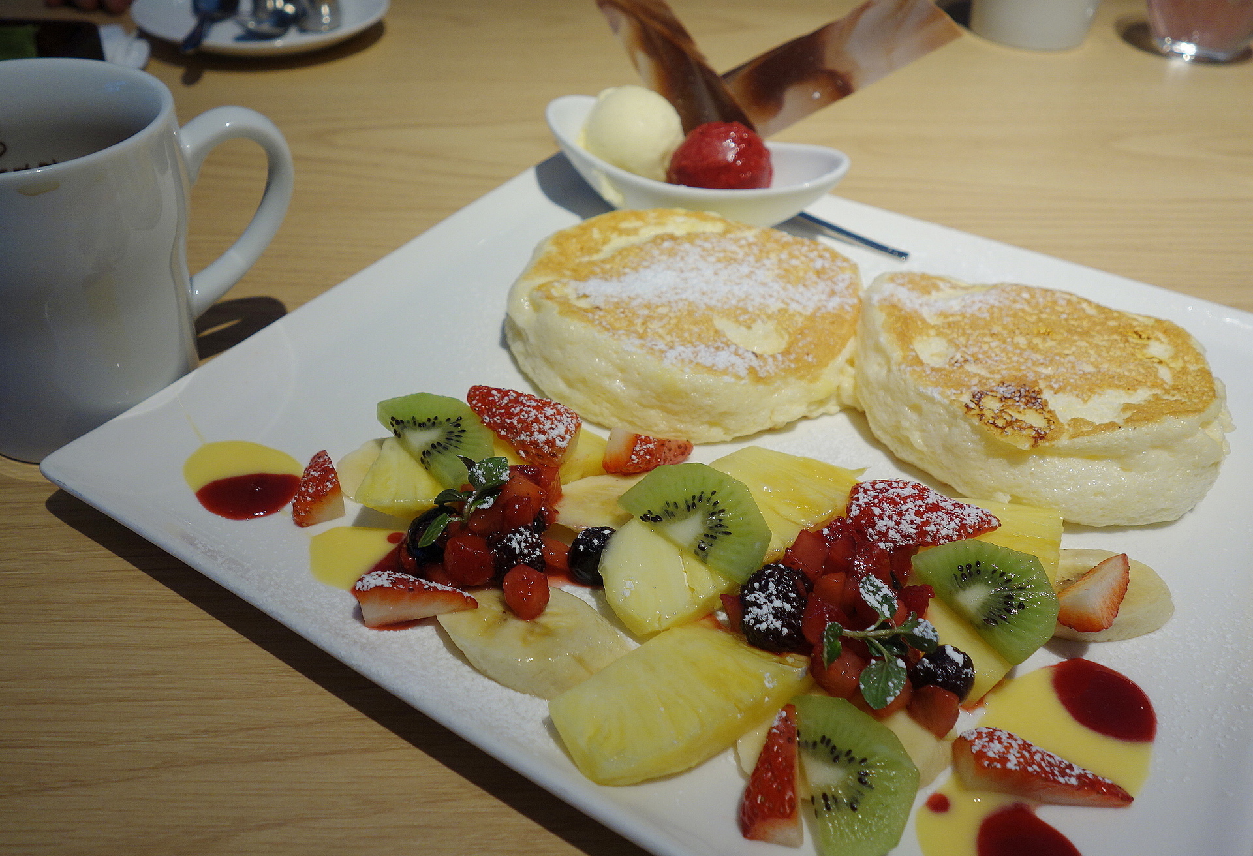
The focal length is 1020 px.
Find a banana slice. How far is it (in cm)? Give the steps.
Position in the image: (535, 642)
Endpoints: (440, 624), (628, 650)
Apparent span = √((628 - 440)² + (650 - 624)²) = 190 px
Real span ≈ 4.1 cm
Depth = focal length · real span / apparent span = 1020 · 4.1 / 190 = 22.0 cm
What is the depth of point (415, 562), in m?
0.235
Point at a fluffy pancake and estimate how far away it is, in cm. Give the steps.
Position in the image: (1041, 398)
Endpoints: (859, 341), (1224, 454)
Apparent span = √((1224 - 859)² + (454 - 341)²) = 382 px
Real span ≈ 10.6 cm
Depth = focal length · real span / apparent span = 1020 · 10.6 / 382 = 28.3 cm
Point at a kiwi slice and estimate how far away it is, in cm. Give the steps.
Position in the image: (703, 517)
Endpoints: (641, 479), (765, 553)
Apparent span = √((765 - 641)² + (553 - 479)²) = 144 px
Real span ≈ 3.4 cm
Depth = focal length · real span / apparent span = 1020 · 3.4 / 144 = 24.1 cm
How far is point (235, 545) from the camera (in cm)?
24.6
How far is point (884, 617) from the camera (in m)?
0.209
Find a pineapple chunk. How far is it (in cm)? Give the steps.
Position in the image: (672, 704)
Endpoints: (562, 740), (807, 659)
Apparent span = √((807 - 562)² + (740 - 659)²) = 258 px
Real span ≈ 5.3 cm
Depth = focal length · real span / apparent span = 1020 · 5.3 / 258 = 21.0 cm
